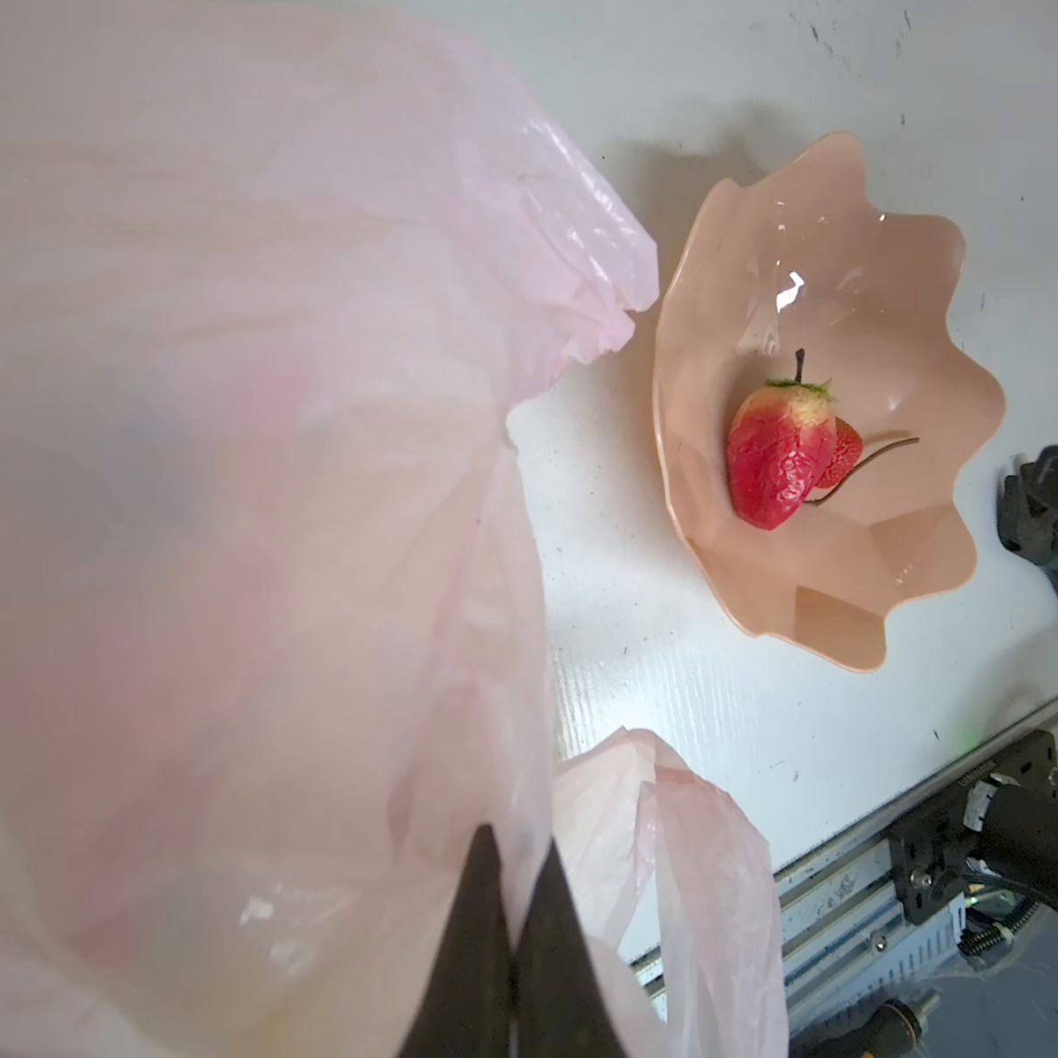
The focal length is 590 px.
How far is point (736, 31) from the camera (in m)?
0.349
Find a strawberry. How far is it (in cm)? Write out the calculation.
Position in the image: (781, 445)
Opposite edges: (737, 409), (821, 472)
Span in pixels = sqrt((821 - 737)^2 + (472 - 409)^2) = 105 px
Actual span: about 5.5 cm
Distance from the camera = focal length * actual span / span in pixels = 590 * 5.5 / 105 = 30.9 cm
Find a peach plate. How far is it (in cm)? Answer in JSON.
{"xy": [811, 272], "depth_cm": 34.9}
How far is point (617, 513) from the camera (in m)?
0.320
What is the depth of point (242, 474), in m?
0.249
